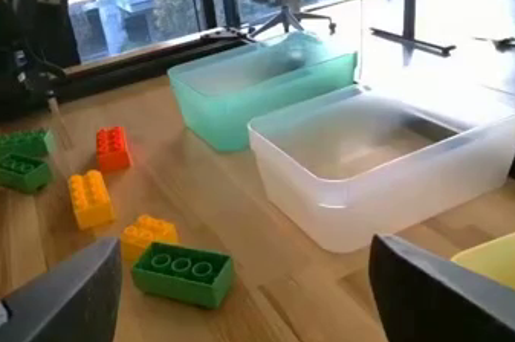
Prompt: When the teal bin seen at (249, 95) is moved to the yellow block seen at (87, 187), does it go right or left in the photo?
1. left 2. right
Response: 1. left

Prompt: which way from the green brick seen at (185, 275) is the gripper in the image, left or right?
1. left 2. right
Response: 2. right

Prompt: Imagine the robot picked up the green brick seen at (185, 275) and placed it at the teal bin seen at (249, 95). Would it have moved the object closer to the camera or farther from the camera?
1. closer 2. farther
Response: 2. farther

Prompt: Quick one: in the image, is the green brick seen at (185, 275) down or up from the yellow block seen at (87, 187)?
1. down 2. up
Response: 1. down

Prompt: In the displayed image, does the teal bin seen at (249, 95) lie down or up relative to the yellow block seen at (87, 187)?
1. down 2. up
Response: 2. up

